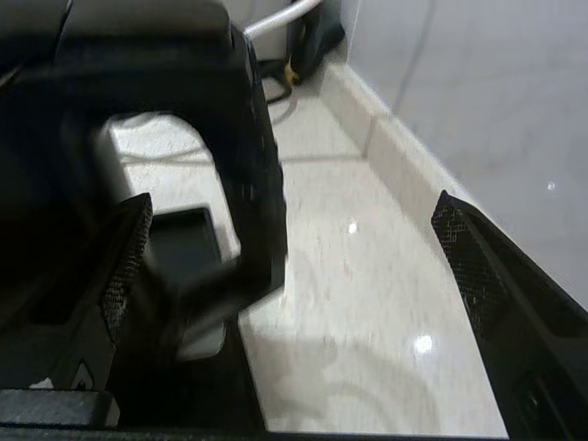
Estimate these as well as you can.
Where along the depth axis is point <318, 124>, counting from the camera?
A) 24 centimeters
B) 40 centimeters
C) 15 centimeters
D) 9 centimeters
B
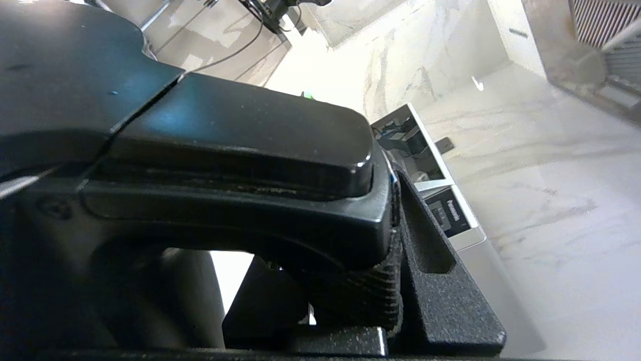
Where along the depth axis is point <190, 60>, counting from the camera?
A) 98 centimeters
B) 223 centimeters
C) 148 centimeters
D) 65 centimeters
C
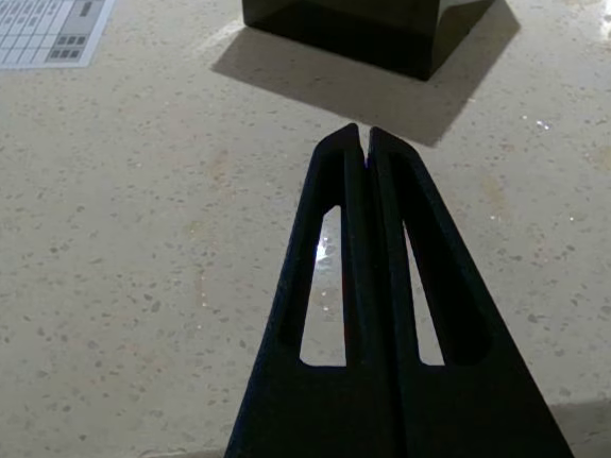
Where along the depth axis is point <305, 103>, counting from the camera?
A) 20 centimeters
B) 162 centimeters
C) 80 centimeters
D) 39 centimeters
D
